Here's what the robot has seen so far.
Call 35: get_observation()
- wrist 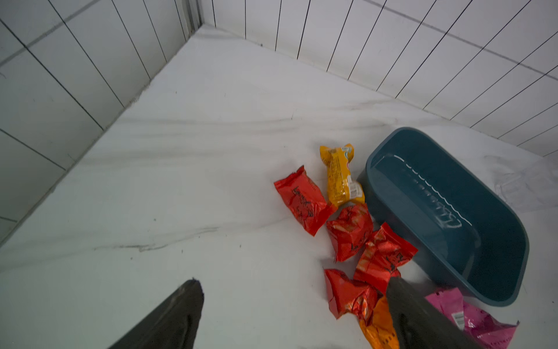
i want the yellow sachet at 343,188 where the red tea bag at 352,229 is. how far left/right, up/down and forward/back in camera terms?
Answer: right 0.1cm, down 4.8cm, back 2.9cm
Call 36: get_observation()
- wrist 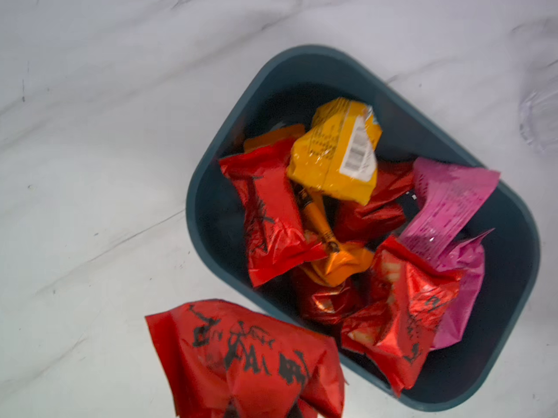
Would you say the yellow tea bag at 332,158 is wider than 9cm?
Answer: no
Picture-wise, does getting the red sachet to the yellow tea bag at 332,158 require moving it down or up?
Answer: up
